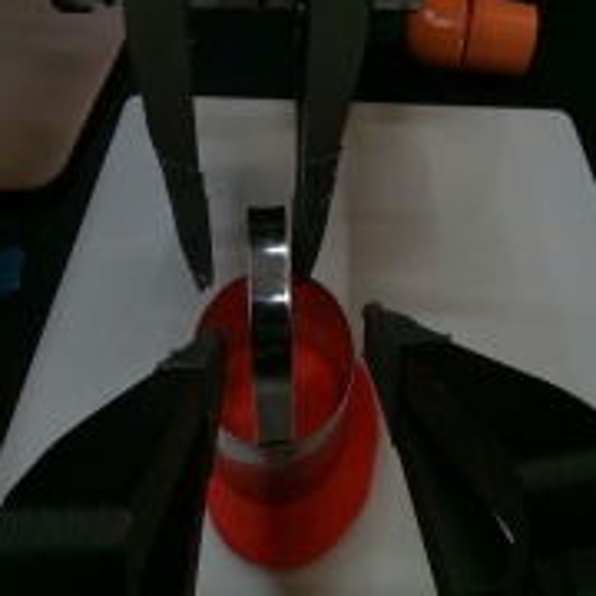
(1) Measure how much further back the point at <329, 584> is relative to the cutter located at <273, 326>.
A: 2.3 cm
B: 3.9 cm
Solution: B
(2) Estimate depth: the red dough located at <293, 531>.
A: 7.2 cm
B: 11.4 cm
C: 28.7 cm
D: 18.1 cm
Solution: D
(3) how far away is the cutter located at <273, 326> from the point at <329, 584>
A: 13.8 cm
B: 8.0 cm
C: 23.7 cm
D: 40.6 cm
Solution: B
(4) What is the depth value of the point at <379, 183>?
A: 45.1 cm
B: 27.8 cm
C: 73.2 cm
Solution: B
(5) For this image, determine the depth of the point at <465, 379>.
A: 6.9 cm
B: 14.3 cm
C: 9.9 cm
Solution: C
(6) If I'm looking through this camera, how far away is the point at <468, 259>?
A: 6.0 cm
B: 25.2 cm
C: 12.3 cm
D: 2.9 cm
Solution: B
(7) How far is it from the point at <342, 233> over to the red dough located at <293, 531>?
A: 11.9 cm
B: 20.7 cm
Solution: A
